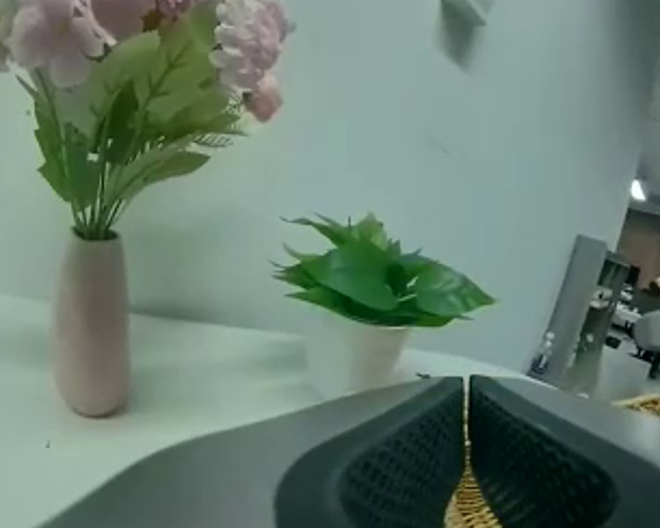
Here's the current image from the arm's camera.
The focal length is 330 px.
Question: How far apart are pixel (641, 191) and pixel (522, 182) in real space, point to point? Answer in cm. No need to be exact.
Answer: About 475 cm

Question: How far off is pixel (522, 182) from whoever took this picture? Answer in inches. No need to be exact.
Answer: About 29 in

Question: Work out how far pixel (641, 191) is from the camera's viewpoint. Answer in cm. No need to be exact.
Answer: About 323 cm

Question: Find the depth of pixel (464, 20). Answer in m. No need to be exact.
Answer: About 0.46 m

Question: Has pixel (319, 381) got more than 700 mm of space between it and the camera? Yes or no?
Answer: No

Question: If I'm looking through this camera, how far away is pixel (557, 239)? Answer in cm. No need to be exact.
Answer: About 96 cm

